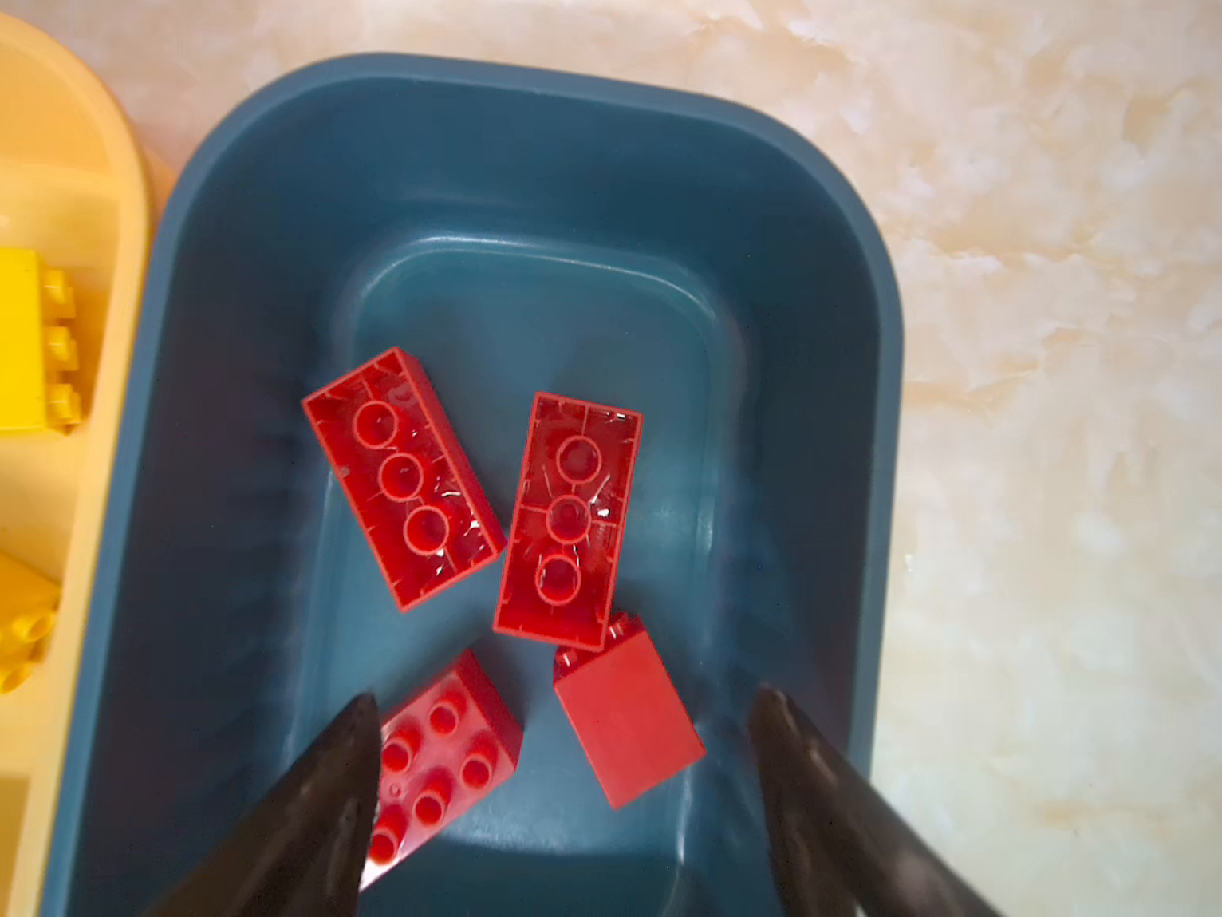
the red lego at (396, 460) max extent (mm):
64
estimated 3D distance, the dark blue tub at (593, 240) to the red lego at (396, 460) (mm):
89
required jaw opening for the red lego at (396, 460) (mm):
35
